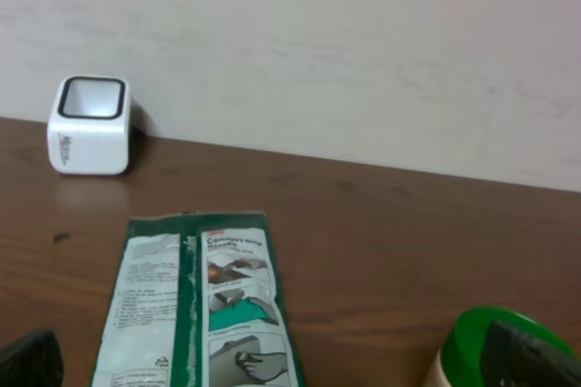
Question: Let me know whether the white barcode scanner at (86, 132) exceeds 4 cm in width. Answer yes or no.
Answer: yes

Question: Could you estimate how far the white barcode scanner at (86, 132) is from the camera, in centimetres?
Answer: 47.3 cm

